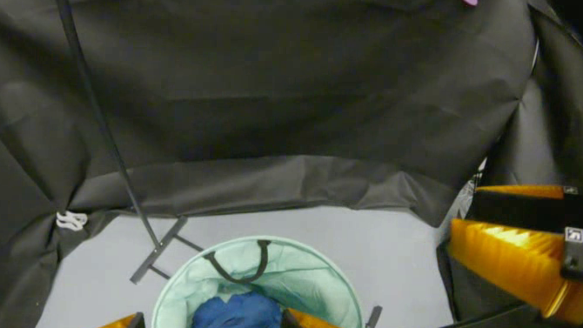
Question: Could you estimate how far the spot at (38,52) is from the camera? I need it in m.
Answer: around 0.378 m

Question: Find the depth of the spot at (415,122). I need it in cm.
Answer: around 79.1 cm

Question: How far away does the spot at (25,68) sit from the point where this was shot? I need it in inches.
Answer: around 15.1 in

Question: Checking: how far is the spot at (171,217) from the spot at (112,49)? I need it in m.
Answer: around 0.688 m

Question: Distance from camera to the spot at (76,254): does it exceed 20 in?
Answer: yes

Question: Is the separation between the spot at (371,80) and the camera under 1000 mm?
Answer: yes

